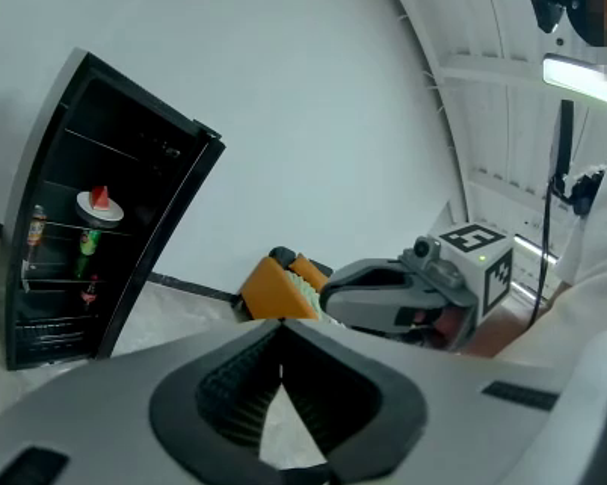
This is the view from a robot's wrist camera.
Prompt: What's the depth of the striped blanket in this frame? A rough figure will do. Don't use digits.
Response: Striped blanket not visible.

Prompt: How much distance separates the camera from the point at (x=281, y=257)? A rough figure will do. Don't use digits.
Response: Sixty-eight inches.

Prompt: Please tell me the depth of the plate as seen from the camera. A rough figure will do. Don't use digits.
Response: Twenty-one inches.

